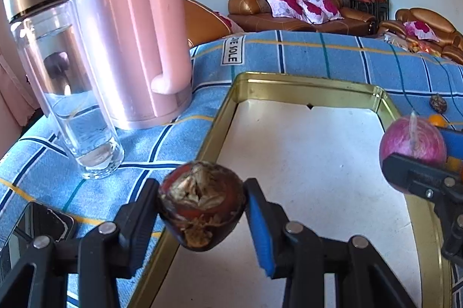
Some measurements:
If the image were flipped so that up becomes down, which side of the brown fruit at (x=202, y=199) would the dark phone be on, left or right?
left
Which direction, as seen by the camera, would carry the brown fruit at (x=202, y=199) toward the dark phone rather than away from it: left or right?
left
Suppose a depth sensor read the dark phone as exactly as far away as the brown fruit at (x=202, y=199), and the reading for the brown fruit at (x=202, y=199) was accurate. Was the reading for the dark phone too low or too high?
too low
